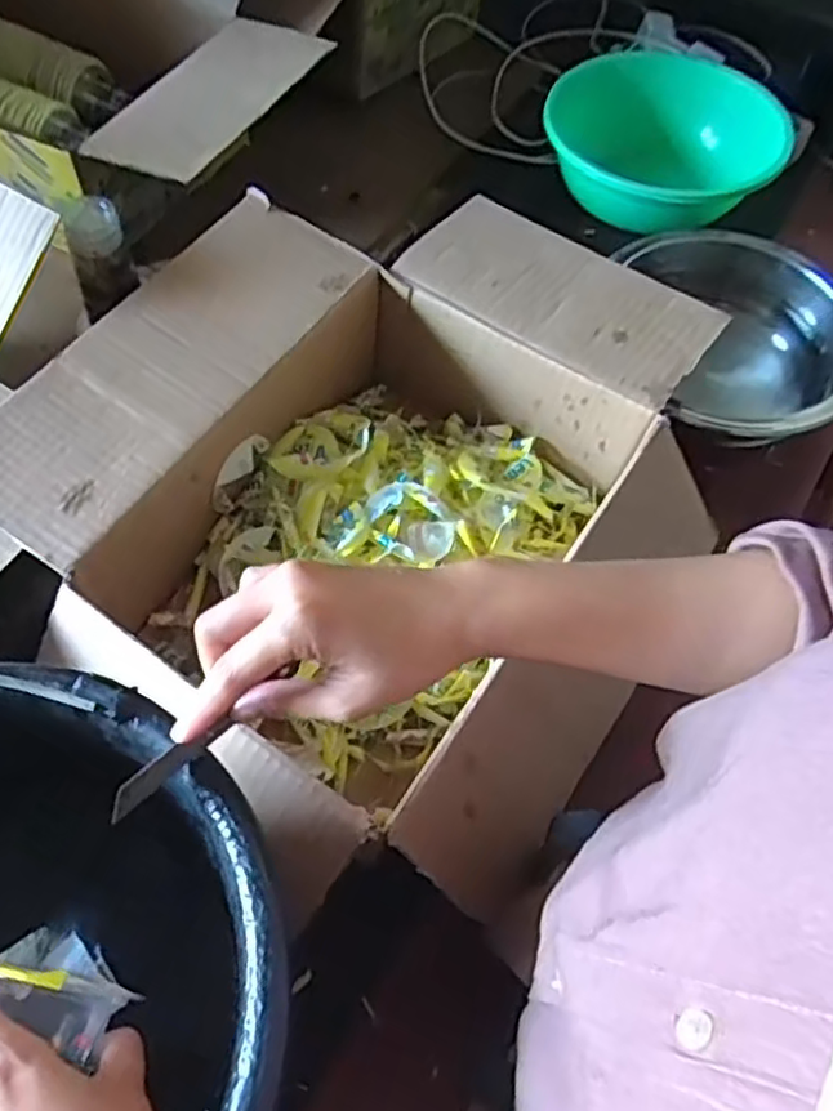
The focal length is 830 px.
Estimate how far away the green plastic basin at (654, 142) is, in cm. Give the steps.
Edge pixels: (547, 140), (796, 140)
Actual size ≈ 25.4 cm
Apparent size = 796 − 547 = 249 px
Distance from the camera = focal length × actual size / apparent size = 830 × 25.4 / 249 = 84.7 cm
